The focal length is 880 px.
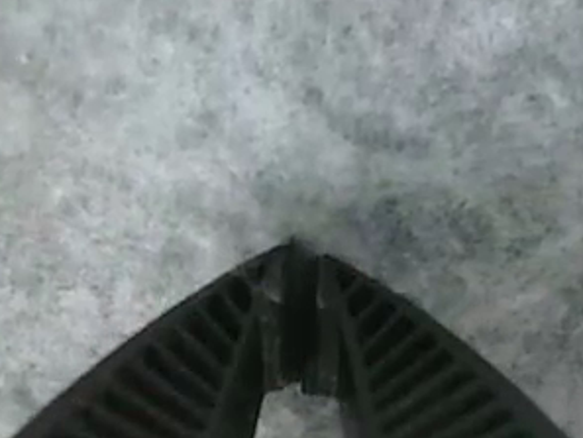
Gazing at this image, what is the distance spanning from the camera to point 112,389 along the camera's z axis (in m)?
0.098

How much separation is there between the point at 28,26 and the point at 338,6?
0.126ft

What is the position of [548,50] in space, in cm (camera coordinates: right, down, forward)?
(3.3, -2.2, 11.1)

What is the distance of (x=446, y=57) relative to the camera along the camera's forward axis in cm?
11.2

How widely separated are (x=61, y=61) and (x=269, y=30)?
0.086ft

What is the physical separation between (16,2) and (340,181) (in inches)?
1.81

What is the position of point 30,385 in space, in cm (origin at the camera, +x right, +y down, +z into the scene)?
(-3.5, 2.2, 12.6)

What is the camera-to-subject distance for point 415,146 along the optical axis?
0.115 metres

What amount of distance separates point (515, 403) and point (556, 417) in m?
0.035

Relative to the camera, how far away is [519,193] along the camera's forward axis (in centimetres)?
11.6

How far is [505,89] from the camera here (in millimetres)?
112

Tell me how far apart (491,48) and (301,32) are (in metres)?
0.025

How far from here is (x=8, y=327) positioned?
124 mm

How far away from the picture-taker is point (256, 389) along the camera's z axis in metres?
0.109

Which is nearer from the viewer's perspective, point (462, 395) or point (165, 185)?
point (462, 395)

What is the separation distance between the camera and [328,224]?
11.8cm

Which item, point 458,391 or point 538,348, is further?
point 538,348

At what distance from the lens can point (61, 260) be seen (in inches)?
4.75

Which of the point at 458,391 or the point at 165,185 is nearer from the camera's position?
the point at 458,391

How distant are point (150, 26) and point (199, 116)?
0.042 ft

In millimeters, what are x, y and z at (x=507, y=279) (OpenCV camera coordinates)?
(29, 8, 119)
